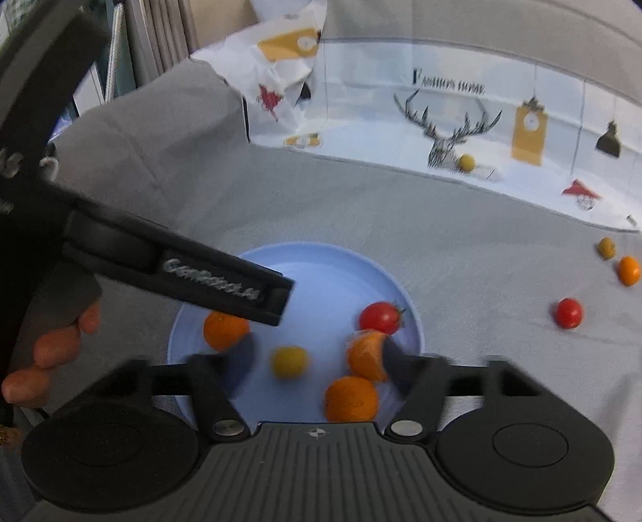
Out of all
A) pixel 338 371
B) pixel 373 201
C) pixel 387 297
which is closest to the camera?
pixel 338 371

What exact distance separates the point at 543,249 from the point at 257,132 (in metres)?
0.454

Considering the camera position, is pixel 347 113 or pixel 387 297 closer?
pixel 387 297

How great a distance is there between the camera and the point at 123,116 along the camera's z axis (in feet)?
0.917

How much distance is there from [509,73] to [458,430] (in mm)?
537

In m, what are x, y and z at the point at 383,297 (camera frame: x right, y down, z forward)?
(0.052, 0.030, 0.247)

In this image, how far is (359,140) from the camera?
0.478 metres

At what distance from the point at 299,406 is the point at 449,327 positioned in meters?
0.141

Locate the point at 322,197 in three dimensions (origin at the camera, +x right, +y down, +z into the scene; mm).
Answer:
(2, -79, 374)

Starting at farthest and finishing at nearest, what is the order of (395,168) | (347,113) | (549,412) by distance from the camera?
(347,113) > (395,168) > (549,412)

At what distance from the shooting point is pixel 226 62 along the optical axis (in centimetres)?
39.7

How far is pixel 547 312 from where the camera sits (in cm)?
23.4

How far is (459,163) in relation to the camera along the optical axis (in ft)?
1.348

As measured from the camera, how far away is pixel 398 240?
316 millimetres

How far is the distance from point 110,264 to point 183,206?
0.298 meters

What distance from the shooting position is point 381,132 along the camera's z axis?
1.612 ft

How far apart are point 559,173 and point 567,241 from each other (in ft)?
0.570

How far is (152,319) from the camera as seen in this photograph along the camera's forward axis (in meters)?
0.255

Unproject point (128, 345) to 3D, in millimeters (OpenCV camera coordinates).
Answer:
(-182, 78, 236)

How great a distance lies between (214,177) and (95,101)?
798 mm

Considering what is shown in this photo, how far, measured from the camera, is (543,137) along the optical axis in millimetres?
381

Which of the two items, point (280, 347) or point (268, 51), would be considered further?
point (268, 51)

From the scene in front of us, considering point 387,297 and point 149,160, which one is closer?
point 387,297
